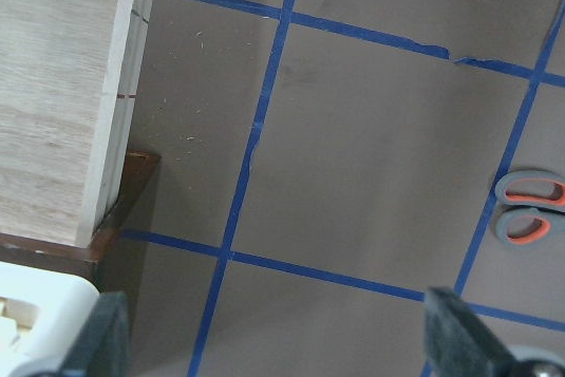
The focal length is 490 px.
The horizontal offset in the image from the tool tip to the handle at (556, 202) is 0.292 m right.
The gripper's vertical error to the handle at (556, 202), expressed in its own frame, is 0.047 m down.
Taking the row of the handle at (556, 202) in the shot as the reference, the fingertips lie below it.
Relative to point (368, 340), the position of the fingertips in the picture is higher.
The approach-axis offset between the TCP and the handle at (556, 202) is 0.306 m.
